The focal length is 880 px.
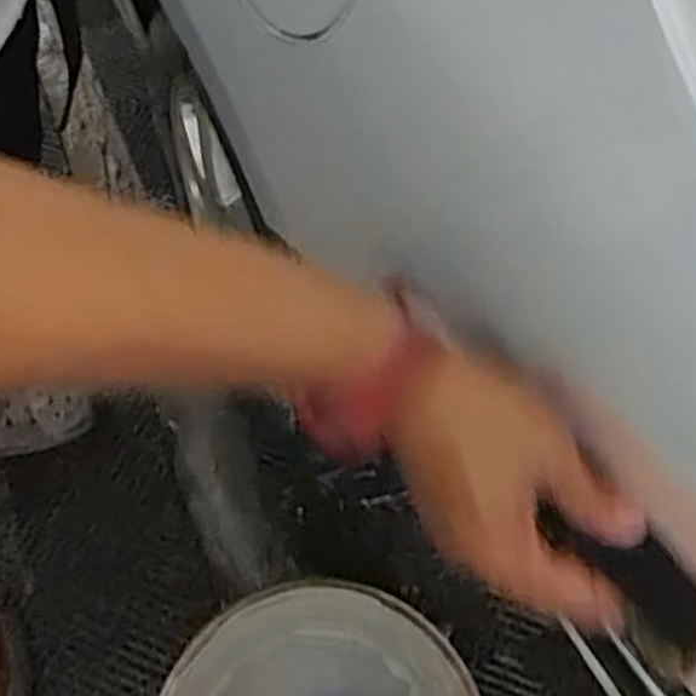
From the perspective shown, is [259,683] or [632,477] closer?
[632,477]

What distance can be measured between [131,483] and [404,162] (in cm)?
83.6

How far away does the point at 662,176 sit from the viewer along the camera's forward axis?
361mm

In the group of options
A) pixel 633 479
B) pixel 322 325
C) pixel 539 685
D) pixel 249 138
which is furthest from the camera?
pixel 539 685

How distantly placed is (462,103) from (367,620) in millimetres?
707

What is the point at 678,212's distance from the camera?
1.183ft

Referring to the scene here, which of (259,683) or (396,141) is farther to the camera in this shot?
(259,683)

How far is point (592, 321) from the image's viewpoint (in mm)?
422

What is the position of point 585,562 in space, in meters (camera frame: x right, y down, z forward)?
(0.108, 0.095, 0.414)

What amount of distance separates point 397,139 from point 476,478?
205mm

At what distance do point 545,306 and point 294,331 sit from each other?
149 millimetres

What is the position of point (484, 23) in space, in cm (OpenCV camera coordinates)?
(6.7, -16.0, 41.3)

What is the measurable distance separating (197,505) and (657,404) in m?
0.914

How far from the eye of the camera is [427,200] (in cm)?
48.3

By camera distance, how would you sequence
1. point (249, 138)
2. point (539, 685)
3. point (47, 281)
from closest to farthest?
point (47, 281) < point (249, 138) < point (539, 685)

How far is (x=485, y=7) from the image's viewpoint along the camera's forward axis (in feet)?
1.341

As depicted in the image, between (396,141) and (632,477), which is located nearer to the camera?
(632,477)

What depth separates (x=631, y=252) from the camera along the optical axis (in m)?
0.390

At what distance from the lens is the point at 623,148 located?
1.222ft

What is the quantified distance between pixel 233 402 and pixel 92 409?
0.653 ft

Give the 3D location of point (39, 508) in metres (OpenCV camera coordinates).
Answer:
(-0.399, 0.202, 1.171)

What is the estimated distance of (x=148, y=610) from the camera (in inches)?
45.07

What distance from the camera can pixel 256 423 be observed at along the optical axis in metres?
1.298
